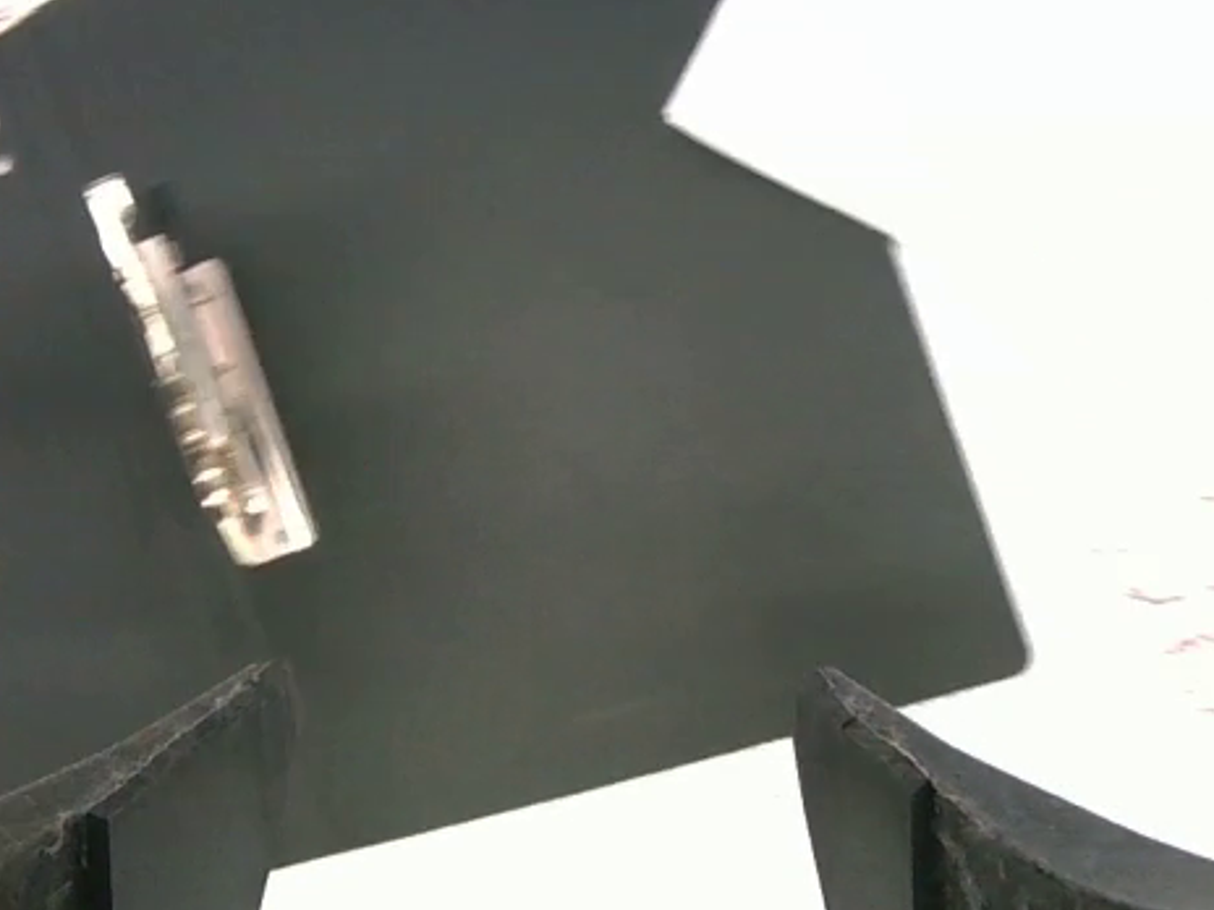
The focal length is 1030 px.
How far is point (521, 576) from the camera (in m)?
0.323
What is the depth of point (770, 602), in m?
0.303
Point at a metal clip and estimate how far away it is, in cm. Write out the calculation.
Location: (210, 377)
Opposite edges: (155, 235), (277, 555)
Size in pixels = √((277 - 155)² + (555 - 235)²) = 342 px
Physical size ≈ 11.6 cm
Distance from the camera = focal length × physical size / size in pixels = 1030 × 11.6 / 342 = 34.9 cm
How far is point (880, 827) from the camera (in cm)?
10.8
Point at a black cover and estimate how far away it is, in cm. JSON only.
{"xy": [621, 438], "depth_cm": 30.9}
